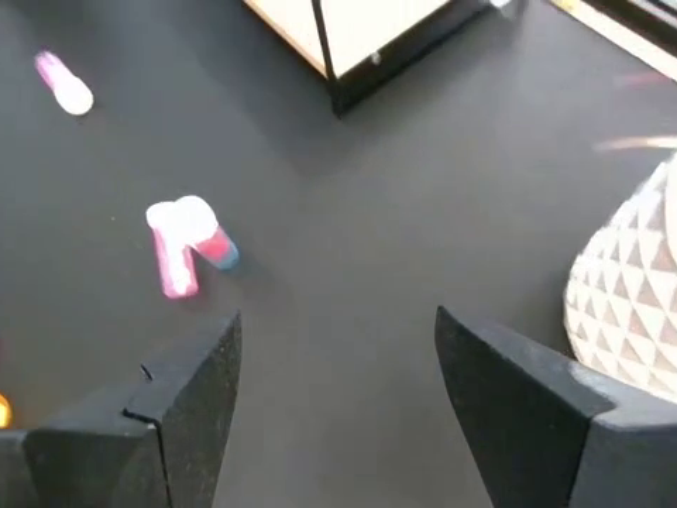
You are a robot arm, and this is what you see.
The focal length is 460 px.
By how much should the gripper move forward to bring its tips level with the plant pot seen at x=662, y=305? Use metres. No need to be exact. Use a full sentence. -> In the pointing direction, the distance still to close between the jaws and the plant pot seen at x=662, y=305 is 0.06 m.
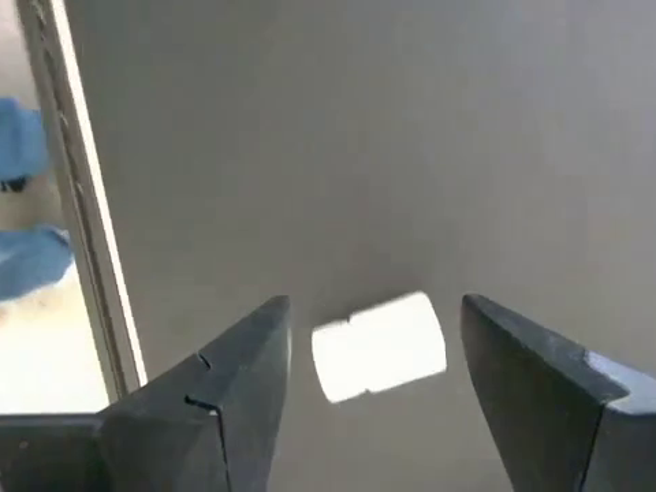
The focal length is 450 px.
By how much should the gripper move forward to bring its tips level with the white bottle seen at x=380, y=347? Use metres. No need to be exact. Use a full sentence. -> In the pointing direction, the distance still to close between the jaws and the white bottle seen at x=380, y=347 is 0.09 m.
